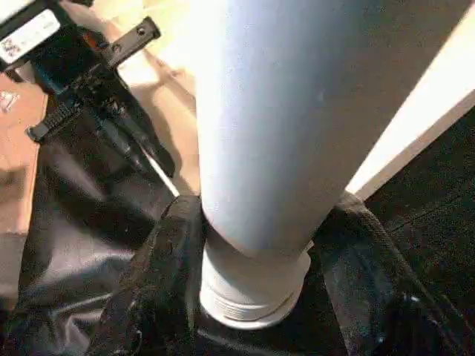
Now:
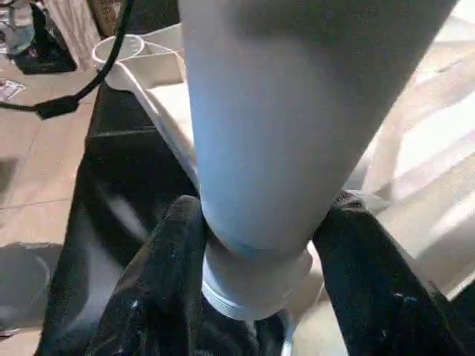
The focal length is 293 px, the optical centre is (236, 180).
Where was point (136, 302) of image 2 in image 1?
on the gripper
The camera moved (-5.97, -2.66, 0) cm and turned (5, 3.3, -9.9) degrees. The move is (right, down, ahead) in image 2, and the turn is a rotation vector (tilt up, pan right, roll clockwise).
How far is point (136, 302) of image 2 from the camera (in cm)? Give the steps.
In image 1: it moves with the camera, so can't triangulate
Depth by eye ≈ 5.2 cm
